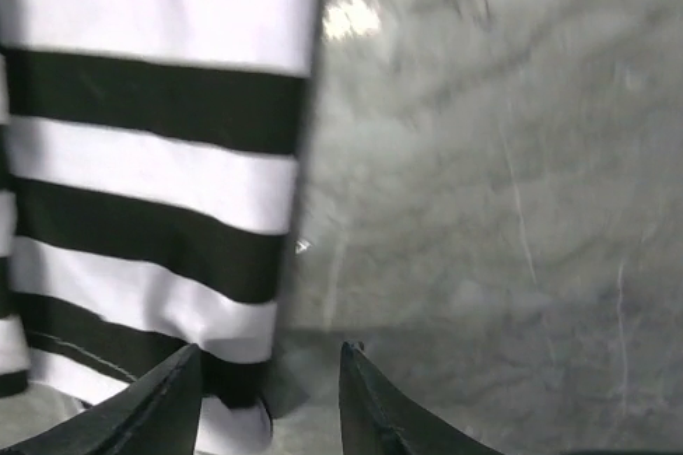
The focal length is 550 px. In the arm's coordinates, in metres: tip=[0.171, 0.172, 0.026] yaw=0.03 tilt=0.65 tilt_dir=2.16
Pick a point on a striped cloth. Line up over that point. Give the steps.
Striped cloth: pixel (63, 136)
Spot straight below the gripper: (289, 342)
Gap right in the picture ≈ -0.063 m
Gap up in the picture ≈ 0.058 m
Picture right, in the arm's axes = (cos(yaw), sin(yaw)) = (cos(0.03), sin(0.03)) = (1.000, 0.030)
Picture up, in the arm's axes = (-sin(yaw), cos(yaw)) = (-0.030, 1.000)
Move = gap right · picture right + gap up · picture up = -0.063 · (1.000, 0.030) + 0.058 · (-0.030, 1.000) = (-0.065, 0.056) m
Target = tip + move = (0.171, 0.172) + (-0.065, 0.056) = (0.106, 0.228) m
Distance to move = √((-0.065)² + 0.056²) = 0.086 m
Lined up before moving (within 0.02 m)? 0.086 ≥ 0.02, so no
